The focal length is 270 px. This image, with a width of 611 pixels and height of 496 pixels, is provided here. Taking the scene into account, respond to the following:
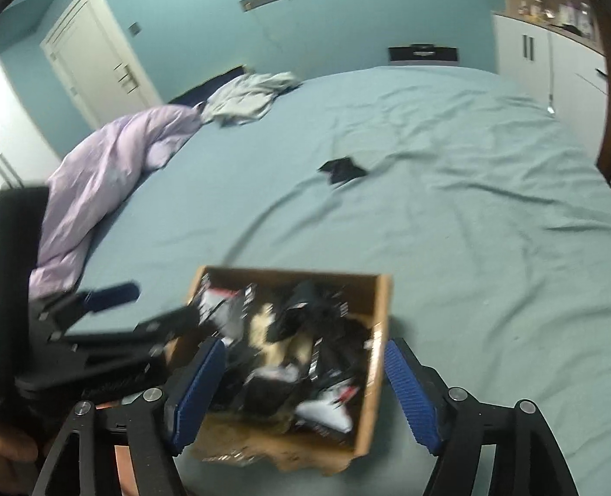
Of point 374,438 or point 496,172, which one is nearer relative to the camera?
point 374,438

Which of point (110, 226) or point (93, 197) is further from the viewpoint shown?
point (110, 226)

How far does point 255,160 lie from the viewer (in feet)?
1.665

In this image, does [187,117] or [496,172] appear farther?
[187,117]

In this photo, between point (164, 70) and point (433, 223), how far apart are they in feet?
7.053

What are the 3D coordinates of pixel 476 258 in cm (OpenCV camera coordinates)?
(18.8, 0.8, 25.2)

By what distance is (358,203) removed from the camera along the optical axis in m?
0.350

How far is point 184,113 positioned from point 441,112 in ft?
2.420

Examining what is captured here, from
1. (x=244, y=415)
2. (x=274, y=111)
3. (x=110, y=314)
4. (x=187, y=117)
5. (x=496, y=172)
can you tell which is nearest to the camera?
(x=244, y=415)

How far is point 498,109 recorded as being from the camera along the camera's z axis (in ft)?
1.375

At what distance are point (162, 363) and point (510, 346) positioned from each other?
27.8 centimetres

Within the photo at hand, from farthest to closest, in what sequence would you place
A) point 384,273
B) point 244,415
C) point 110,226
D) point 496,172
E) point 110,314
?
1. point 110,226
2. point 110,314
3. point 496,172
4. point 384,273
5. point 244,415

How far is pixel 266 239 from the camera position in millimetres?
357

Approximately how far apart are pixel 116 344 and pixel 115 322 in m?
0.333

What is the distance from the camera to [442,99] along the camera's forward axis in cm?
49.0

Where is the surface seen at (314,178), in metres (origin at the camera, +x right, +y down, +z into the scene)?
(0.014, -0.109, 0.409)

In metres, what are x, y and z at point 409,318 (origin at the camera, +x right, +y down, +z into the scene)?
(0.101, 0.067, 0.240)

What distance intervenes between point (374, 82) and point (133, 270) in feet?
2.479

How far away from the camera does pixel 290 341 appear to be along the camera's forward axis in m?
0.206

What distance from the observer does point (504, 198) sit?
0.281 meters

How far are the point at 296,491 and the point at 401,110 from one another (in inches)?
25.36

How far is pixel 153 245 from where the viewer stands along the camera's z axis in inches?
17.23

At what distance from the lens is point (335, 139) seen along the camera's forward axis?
0.472 metres
